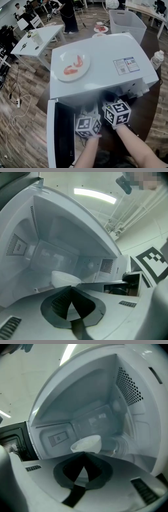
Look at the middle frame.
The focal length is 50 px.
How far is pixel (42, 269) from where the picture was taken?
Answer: 24.4 cm
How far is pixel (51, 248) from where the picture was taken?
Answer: 27.7 cm
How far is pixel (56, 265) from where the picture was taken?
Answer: 30.2 cm
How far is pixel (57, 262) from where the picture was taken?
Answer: 30.6 cm
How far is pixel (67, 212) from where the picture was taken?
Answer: 7.4 cm
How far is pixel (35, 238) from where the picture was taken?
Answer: 17.2 cm
